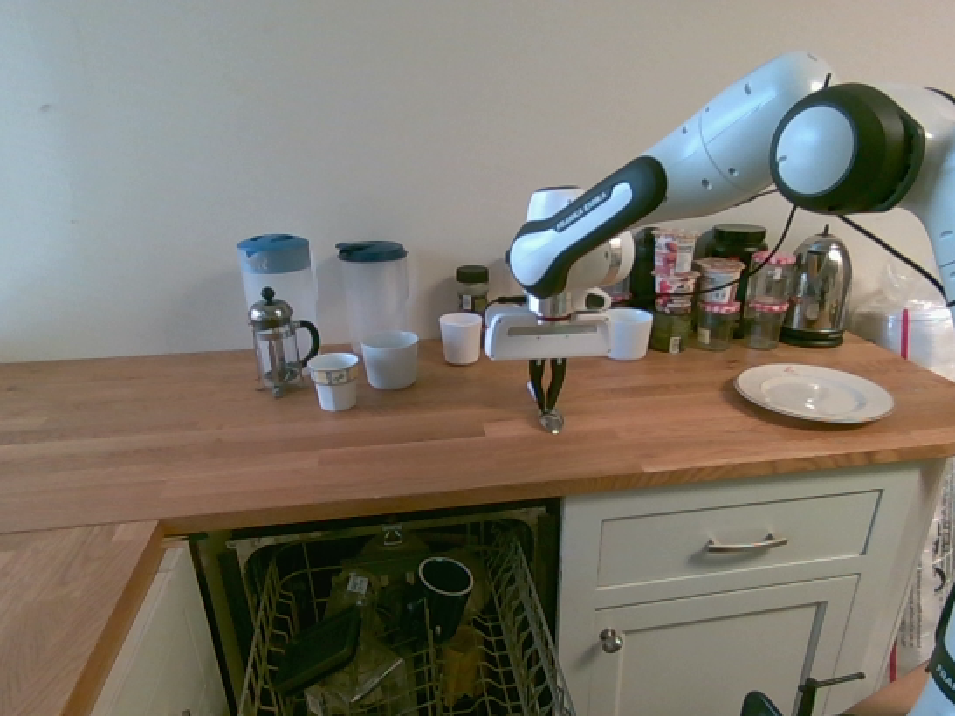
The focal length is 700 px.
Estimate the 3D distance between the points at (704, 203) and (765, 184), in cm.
6.3
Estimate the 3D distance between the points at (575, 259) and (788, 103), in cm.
28.5
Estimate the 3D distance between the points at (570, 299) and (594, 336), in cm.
8.5
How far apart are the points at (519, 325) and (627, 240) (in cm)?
21.0
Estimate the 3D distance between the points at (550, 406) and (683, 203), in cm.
44.2
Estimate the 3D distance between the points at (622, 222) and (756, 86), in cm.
18.6
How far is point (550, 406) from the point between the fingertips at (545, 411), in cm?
1.7
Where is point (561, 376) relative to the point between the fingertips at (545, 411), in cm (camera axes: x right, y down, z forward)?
2.3, -5.5, -3.3
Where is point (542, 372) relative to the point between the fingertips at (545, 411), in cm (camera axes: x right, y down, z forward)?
-0.8, -6.0, -4.1
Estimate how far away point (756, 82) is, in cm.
66.7
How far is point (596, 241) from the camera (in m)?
0.815
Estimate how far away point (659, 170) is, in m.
0.747
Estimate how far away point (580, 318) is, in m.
1.053
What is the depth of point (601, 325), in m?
1.073
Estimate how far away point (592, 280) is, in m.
0.923
